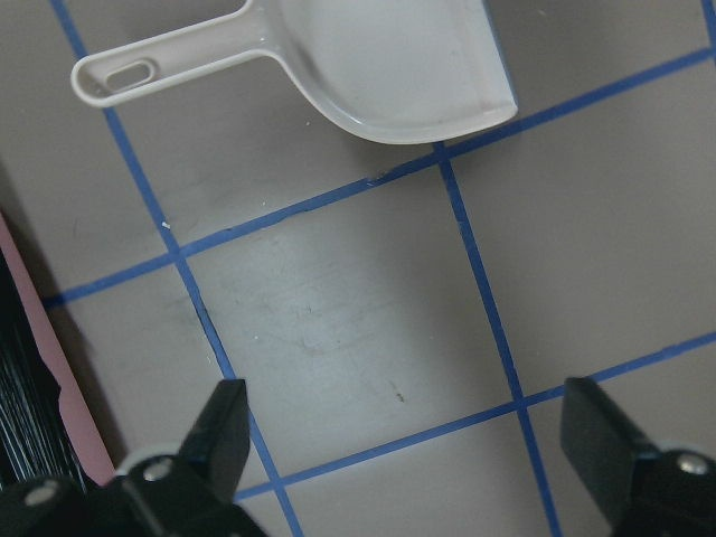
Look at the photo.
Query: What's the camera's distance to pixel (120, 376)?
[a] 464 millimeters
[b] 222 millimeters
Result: [a] 464 millimeters
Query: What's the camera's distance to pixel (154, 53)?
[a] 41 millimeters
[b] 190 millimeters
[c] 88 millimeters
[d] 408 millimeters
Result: [d] 408 millimeters
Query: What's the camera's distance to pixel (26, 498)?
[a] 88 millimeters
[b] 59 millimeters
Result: [a] 88 millimeters
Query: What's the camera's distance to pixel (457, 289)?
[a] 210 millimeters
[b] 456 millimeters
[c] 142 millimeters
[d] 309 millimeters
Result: [b] 456 millimeters
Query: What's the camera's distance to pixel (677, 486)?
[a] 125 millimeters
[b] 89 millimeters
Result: [b] 89 millimeters
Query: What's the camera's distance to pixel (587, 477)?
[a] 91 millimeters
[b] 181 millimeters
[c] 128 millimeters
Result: [c] 128 millimeters
